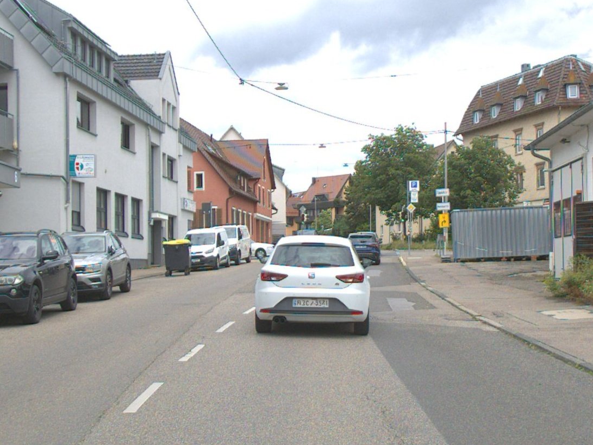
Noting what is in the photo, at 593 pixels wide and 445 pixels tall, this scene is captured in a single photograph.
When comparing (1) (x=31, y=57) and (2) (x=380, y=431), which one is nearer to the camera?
(2) (x=380, y=431)

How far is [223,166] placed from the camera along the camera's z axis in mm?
67346

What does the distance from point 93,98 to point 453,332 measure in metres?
24.9

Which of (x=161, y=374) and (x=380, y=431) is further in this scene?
(x=161, y=374)

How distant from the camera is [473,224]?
38129mm

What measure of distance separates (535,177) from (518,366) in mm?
69487

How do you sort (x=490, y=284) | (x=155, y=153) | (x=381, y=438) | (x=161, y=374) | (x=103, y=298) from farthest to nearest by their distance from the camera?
(x=155, y=153) > (x=490, y=284) > (x=103, y=298) > (x=161, y=374) > (x=381, y=438)

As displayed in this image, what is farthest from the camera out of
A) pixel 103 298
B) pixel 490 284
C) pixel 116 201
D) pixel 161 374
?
pixel 116 201

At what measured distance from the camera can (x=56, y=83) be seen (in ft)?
105

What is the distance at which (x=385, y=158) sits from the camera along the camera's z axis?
7921 centimetres

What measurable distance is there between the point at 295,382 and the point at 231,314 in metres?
7.43

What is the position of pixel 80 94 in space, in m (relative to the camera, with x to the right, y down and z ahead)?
(-8.33, -4.70, 34.22)

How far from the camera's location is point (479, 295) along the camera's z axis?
20.7 metres

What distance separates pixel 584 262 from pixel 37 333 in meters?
11.1

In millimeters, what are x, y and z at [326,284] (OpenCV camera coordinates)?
(421, 826, 12348)

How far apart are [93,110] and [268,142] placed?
138 ft

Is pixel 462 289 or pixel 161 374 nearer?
pixel 161 374

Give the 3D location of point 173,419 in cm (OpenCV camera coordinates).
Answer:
(-101, 154, 718)

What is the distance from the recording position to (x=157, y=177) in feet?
149

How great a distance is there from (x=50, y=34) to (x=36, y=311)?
20631 millimetres

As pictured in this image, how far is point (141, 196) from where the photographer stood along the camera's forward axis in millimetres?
41715

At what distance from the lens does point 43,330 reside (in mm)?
14468

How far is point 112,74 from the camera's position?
4058cm
